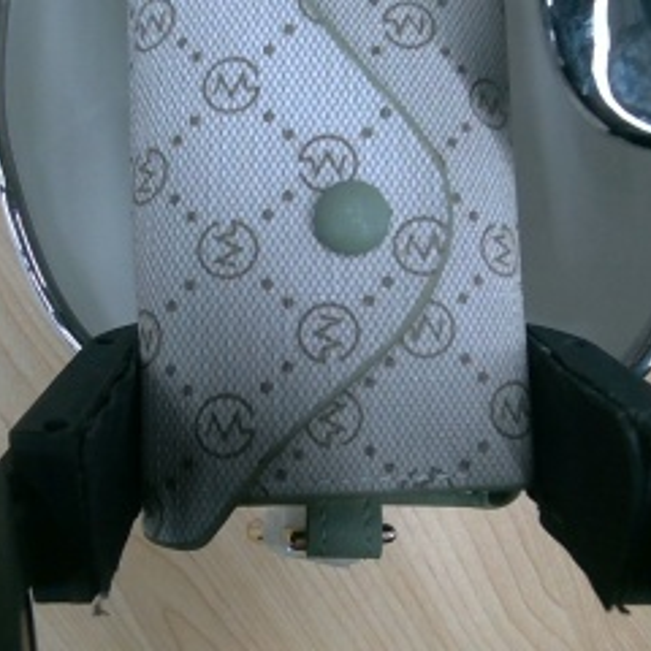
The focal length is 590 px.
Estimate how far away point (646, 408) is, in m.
0.069
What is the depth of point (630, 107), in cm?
7.6
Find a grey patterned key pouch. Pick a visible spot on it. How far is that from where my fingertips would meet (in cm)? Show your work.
Where the fingertips would meet: at (330, 359), depth ~ 11.2 cm
Grey patterned key pouch: at (329, 318), depth ~ 7.9 cm
Ahead = object depth - fingertip depth = 7.9 - 11.2 = -3.3 cm
Right of the fingertips ~ -0.3 cm
Down from the fingertips ~ -0.7 cm
Total distance = sqrt(ahead**2 + right**2 + down**2) = sqrt((-3.3)**2 + (-0.3)**2 + (-0.7)**2) = 3.4 cm
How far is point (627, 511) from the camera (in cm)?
6.7
